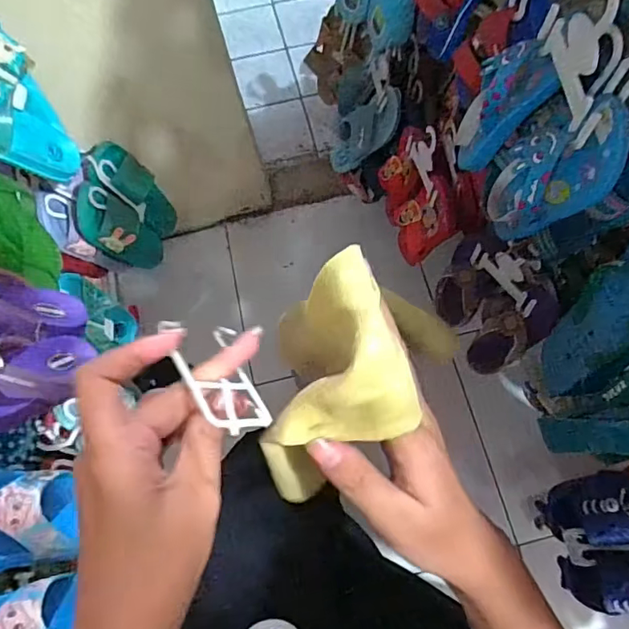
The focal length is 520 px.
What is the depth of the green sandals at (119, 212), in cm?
90.7
